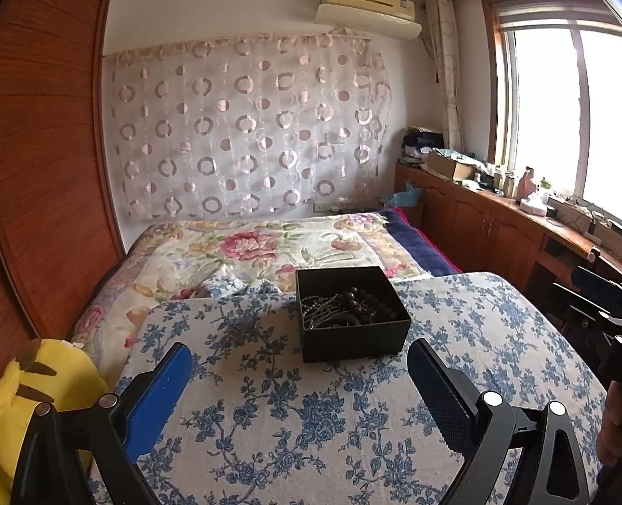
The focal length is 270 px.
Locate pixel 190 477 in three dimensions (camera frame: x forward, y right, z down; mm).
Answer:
(161, -107, 202)

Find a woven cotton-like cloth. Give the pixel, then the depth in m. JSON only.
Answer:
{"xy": [283, 425], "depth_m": 0.225}

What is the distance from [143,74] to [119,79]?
8.48 inches

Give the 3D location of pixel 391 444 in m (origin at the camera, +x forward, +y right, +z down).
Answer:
(0.202, 0.080, 0.183)

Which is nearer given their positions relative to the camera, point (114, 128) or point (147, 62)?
point (147, 62)

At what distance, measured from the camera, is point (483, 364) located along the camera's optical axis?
280 mm

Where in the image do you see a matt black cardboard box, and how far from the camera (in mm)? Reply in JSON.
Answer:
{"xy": [351, 316], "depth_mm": 346}

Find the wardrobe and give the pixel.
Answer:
(38,180)

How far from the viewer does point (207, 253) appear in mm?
1161

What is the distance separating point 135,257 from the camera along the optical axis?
1022mm

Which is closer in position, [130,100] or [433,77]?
[130,100]

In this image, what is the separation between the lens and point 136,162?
5.658 ft

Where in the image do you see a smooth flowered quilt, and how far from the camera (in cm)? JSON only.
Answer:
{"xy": [257, 250], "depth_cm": 118.7}

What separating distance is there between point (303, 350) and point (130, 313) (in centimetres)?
65.0

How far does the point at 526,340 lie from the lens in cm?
30.8

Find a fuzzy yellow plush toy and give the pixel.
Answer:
[34, 403]

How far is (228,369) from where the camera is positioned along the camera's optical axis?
0.941 feet

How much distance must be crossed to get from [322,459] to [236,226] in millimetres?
1339

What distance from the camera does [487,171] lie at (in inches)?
61.12

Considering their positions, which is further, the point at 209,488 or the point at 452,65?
the point at 452,65

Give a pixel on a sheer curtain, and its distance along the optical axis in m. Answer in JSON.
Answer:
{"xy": [248, 128], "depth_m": 1.859}

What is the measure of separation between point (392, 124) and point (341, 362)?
227.2 centimetres

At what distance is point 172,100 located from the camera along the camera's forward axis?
1605 millimetres
